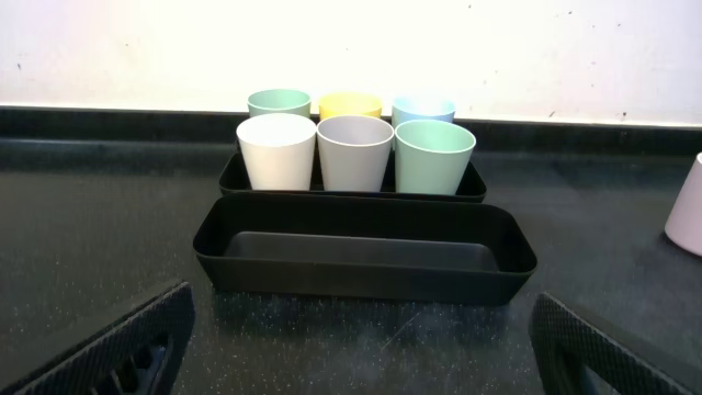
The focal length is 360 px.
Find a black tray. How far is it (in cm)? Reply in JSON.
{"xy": [286, 243], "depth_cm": 34.1}
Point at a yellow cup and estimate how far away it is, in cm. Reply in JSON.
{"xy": [344, 103], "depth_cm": 41.8}
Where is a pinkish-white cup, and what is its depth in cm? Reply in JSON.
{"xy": [683, 225], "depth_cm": 35.4}
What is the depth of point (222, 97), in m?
0.495
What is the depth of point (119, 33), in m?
0.448
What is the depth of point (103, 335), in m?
0.067
